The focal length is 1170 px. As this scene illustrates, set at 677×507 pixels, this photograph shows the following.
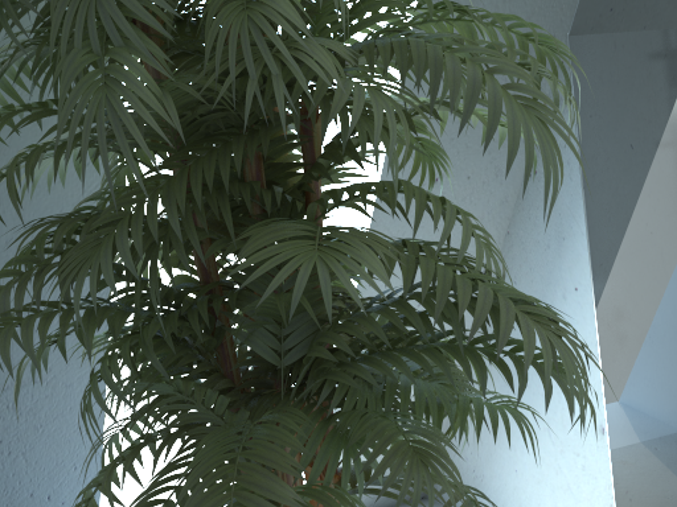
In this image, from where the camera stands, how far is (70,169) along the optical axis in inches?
98.1

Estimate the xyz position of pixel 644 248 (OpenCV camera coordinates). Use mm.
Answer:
(706, -11, 2692)

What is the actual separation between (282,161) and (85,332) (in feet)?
1.27

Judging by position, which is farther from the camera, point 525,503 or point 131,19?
point 525,503

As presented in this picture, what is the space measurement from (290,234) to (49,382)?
1.76m

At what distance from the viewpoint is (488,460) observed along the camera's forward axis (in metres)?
3.46

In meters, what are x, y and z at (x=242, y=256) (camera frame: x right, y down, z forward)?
(-0.10, 0.00, 1.21)

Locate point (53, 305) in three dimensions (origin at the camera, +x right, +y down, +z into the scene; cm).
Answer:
(-35, 6, 145)

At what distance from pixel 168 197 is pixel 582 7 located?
1.66 m

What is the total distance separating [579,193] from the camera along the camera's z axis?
2.88 metres

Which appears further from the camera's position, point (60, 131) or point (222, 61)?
point (222, 61)

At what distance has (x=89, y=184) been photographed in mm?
2534

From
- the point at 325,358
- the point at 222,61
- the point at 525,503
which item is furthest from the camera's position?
the point at 525,503

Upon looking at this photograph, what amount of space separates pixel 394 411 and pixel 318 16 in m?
0.55

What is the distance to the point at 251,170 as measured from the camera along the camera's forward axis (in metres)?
1.57

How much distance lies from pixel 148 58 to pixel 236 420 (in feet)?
1.65

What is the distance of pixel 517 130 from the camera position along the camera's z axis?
4.00 ft

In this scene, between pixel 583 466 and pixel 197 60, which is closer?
pixel 197 60

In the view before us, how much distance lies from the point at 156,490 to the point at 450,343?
0.44m

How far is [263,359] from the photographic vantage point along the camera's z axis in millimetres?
1565

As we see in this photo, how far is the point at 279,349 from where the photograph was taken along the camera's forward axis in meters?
1.51

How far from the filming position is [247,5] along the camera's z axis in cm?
122

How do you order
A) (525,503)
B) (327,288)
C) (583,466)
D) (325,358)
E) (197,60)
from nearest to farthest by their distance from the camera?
(327,288) → (325,358) → (197,60) → (583,466) → (525,503)
